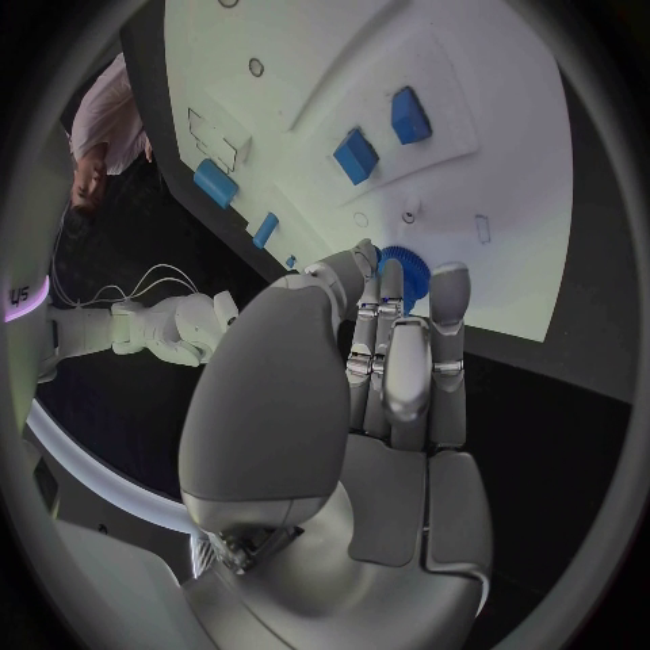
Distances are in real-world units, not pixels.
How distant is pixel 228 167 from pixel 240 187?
6.4 centimetres

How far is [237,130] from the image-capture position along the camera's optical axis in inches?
4.82

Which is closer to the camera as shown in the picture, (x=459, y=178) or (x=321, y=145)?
(x=459, y=178)

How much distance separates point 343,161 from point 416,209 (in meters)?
0.055

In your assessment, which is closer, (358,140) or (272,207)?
(358,140)

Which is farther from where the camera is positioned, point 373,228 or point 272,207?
point 272,207

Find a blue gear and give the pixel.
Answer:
[404,271]

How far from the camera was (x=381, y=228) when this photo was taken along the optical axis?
152 millimetres

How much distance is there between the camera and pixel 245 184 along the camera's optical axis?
0.665 ft

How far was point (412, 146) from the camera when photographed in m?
0.077

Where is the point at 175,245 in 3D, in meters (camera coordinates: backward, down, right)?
(-0.534, -0.243, -0.579)

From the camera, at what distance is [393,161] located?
0.297 ft

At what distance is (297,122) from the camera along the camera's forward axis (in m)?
0.103

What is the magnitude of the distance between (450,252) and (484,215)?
0.042m

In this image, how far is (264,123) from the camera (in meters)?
0.114

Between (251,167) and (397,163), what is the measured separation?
0.165 meters

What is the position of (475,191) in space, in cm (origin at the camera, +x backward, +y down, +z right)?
(-7.7, -6.4, 8.8)

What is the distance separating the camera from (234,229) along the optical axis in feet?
1.352
